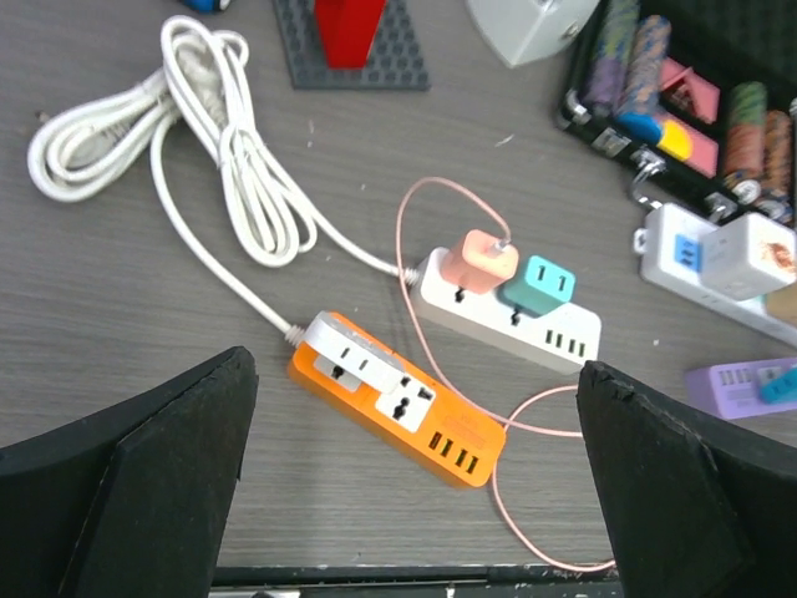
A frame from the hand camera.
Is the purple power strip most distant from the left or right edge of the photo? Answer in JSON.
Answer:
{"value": "left"}
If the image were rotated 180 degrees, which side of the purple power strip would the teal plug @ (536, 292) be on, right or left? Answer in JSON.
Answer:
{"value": "right"}
